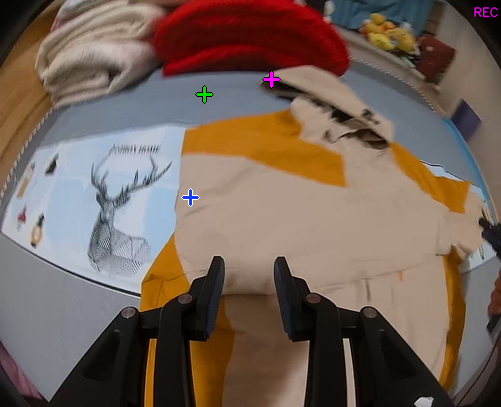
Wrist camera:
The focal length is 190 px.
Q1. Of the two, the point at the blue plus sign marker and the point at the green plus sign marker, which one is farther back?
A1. the point at the green plus sign marker

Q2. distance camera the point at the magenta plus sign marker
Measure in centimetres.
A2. 39.4cm

